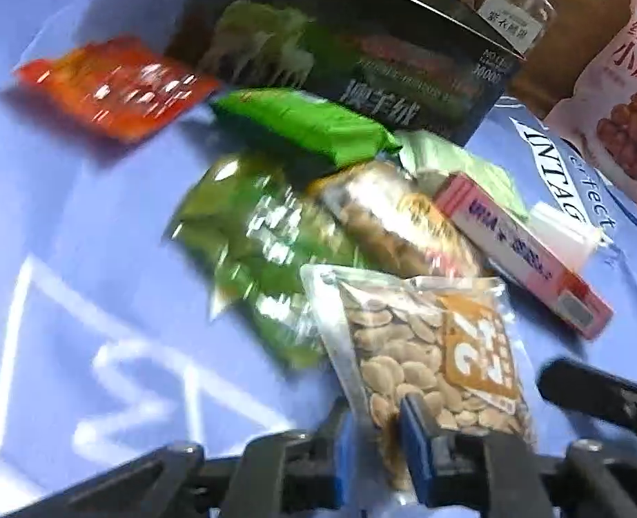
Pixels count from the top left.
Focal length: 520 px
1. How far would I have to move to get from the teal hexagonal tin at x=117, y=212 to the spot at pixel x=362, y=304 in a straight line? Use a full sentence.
I don't see the teal hexagonal tin anywhere in the frame.
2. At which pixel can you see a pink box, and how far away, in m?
x=518, y=250, 0.235 m
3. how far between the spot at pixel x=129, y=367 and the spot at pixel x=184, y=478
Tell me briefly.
0.064 m or so.
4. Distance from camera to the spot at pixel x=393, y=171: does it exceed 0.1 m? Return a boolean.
True
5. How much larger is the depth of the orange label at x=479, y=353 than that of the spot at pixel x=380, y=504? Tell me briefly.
It's 0.032 m deeper.
